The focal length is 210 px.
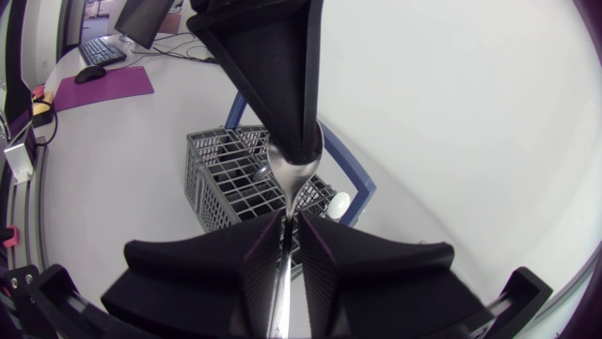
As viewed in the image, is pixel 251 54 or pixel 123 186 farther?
pixel 123 186

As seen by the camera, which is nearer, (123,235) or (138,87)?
(123,235)

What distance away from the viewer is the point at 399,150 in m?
0.657

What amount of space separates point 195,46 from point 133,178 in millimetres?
1002

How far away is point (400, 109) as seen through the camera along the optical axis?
0.625 meters

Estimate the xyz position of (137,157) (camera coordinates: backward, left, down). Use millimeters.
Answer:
(-335, 297, -2)

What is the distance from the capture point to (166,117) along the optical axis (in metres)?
0.457

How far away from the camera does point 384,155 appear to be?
698 mm

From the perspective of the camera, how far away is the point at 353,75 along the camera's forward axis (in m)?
0.707

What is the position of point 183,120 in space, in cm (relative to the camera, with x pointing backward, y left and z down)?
(-47.9, 27.0, -9.6)

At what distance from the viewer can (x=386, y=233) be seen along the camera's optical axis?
451 millimetres

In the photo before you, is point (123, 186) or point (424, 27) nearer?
point (123, 186)

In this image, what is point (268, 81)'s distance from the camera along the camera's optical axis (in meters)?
0.080

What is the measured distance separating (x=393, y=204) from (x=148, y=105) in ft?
2.396

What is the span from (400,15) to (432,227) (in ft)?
2.286

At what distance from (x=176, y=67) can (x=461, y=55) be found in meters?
1.004

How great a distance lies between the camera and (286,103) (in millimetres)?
85

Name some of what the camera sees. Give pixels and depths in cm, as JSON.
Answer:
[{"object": "metal spoon", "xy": [293, 164], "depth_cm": 10.2}]
